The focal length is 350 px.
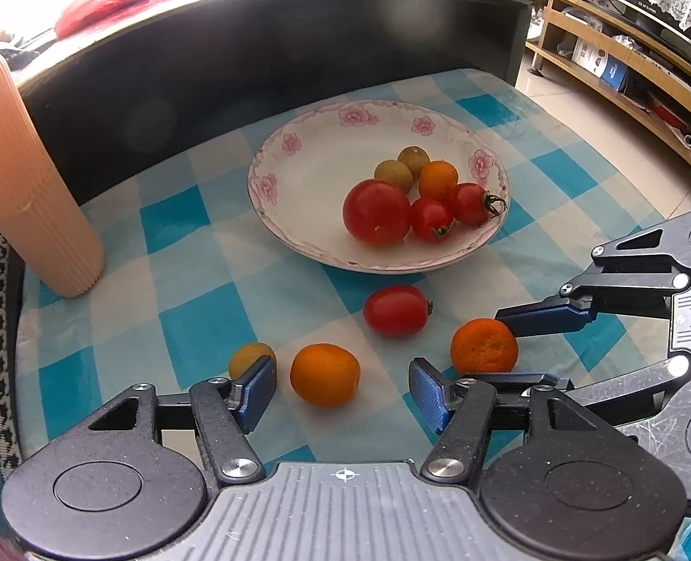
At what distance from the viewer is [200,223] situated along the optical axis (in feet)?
0.826

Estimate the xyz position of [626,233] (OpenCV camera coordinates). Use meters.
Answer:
(0.255, -0.043, 0.240)

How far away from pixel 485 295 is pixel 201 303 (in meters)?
0.185

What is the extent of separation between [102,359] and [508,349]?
0.810 feet

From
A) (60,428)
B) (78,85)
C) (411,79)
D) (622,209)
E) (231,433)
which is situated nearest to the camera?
(231,433)

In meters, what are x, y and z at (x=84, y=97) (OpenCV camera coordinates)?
(-0.212, -0.150, 0.195)

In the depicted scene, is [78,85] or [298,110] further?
[298,110]

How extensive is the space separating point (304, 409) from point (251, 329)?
0.193ft

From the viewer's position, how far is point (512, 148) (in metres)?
0.297

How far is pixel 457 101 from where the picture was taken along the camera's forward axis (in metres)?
0.341

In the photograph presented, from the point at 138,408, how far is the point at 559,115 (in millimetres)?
1281

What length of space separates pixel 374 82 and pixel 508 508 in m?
0.392

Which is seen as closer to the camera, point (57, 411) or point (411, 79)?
point (57, 411)

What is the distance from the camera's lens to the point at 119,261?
233mm

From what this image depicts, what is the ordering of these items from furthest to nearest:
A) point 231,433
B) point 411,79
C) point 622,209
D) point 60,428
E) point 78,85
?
point 411,79
point 622,209
point 78,85
point 60,428
point 231,433

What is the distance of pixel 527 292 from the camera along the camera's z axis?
0.705 ft

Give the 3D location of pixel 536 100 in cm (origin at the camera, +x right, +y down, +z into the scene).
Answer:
(66.0, -62.3, 96.1)

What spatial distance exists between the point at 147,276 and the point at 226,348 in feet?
0.297

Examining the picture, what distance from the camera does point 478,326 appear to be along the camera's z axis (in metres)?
0.169

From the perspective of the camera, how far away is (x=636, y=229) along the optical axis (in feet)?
0.793

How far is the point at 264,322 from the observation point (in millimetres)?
207

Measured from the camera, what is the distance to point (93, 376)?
0.592 ft
